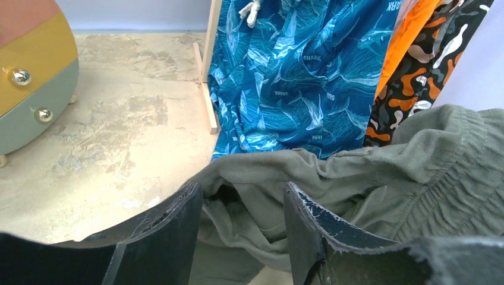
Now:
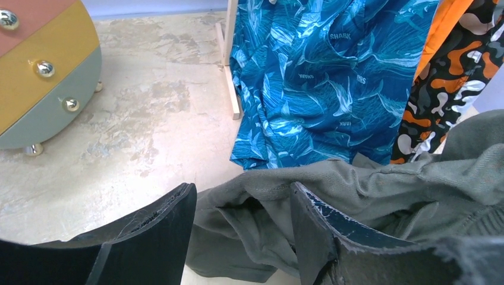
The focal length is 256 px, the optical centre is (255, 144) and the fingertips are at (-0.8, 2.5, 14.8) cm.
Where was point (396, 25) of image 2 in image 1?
[359, 51]
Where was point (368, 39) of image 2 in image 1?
[336, 61]
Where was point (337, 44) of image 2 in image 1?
[309, 65]
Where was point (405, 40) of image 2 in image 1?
[366, 63]
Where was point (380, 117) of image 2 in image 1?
[348, 130]
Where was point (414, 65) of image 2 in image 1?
[375, 84]
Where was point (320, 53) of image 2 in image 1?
[294, 72]
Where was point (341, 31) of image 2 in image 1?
[313, 53]
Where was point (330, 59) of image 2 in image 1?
[303, 78]
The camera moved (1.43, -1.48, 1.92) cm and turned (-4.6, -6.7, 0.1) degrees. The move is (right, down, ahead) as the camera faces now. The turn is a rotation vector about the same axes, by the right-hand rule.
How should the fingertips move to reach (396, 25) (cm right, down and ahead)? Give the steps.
Same point in image 1: (359, 51)
Lens distortion: small
Without the rotation = (359, 51) rotated by (4.6, 6.7, -0.1) degrees = (400, 20)
Disparity in y = 20 − 25 = -5 px, too small to triangulate
Estimated depth ≈ 26.7 cm
Right of the camera ≈ 14.9 cm
Down from the camera ≈ -12.6 cm
From the fingertips = (right, down, depth) − fingertips = (14.9, -12.6, 26.7) − (-0.8, 2.5, 14.8) = (15.7, -15.1, 11.9) cm
Between the fingers? no
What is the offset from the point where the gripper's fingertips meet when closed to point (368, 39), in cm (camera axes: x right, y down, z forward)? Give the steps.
Same point in image 1: (336, 61)
Lens distortion: small
Without the rotation = (336, 61) rotated by (4.6, 6.7, -0.1) degrees = (373, 33)
Disparity in y = 33 − 39 = -6 px, too small to triangulate
Estimated depth ≈ 29.9 cm
Right of the camera ≈ 13.3 cm
Down from the camera ≈ -12.4 cm
From the fingertips = (right, down, depth) − fingertips = (13.3, -12.4, 29.9) − (-0.8, 2.5, 14.8) = (14.1, -14.9, 15.1) cm
Between the fingers? no
